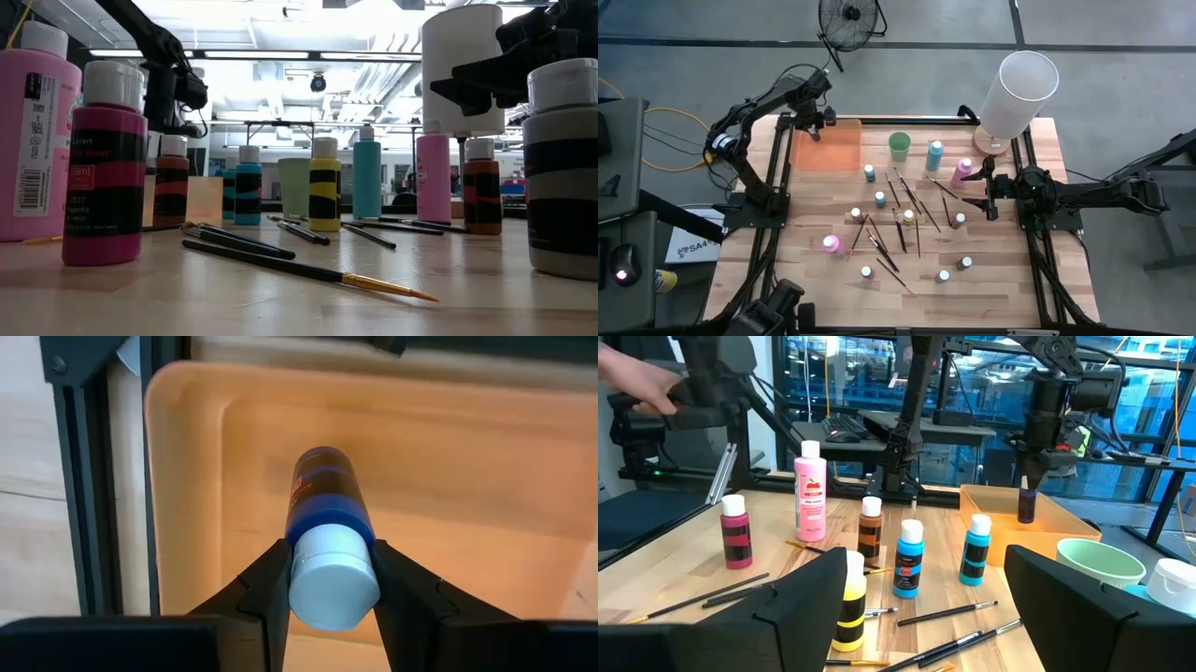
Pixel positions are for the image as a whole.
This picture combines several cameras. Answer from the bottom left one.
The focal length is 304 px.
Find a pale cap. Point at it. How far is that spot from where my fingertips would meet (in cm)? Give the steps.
Where the fingertips would meet: pixel (329, 559), depth ≈ 11.0 cm
Pale cap: pixel (333, 576), depth ≈ 8.1 cm
Ahead = object depth - fingertip depth = 8.1 - 11.0 = -2.9 cm
Right of the fingertips ≈ -0.1 cm
Down from the fingertips ≈ 0.0 cm
Straight-line distance = √(ahead² + right² + down²) = √((-2.9)² + (-0.1)² + 0.0²) = 2.9 cm
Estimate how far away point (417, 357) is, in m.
0.166
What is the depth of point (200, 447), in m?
0.189
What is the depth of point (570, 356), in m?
0.144
